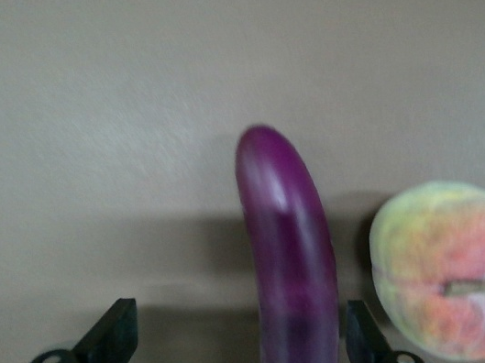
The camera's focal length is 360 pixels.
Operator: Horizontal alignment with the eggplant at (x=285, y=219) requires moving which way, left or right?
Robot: right
